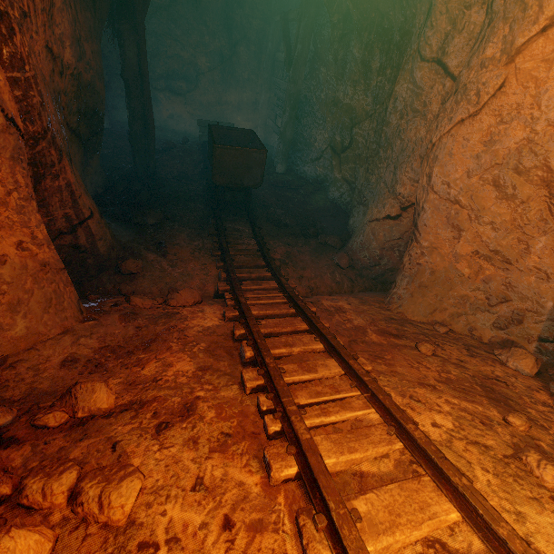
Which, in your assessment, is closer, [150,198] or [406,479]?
[406,479]

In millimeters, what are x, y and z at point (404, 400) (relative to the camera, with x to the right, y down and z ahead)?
(1002, 964, 2294)

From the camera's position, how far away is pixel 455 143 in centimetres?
377

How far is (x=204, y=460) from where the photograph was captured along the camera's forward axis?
173 cm

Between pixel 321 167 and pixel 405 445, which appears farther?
pixel 321 167

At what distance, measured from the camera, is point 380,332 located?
11.6ft

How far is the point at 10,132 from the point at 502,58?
197 inches

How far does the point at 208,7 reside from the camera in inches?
356

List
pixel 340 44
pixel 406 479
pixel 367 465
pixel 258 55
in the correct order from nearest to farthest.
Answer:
pixel 406 479 < pixel 367 465 < pixel 340 44 < pixel 258 55

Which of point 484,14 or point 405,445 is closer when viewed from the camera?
point 405,445

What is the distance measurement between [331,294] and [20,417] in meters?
4.08

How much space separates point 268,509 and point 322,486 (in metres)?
0.31

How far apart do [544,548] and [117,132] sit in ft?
40.2

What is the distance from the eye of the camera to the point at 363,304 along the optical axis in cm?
426

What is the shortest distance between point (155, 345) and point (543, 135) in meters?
4.45

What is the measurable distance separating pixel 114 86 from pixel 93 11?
6.75 meters

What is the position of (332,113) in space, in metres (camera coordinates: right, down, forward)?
(1.38, -4.03, 7.14)

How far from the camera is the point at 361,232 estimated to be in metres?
5.50

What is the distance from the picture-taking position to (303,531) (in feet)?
4.50

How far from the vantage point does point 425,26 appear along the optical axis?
14.0 feet

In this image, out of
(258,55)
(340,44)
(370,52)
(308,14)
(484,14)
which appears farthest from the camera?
(258,55)

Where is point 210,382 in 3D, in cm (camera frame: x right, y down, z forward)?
(-57, 91, 250)

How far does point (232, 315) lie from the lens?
347 centimetres
